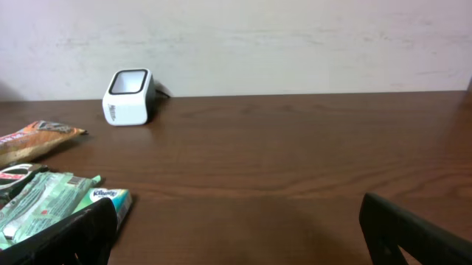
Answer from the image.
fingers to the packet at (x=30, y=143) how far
Approximately 0.43 metres
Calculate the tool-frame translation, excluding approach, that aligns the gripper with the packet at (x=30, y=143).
Left 0.32 metres / down 0.10 metres
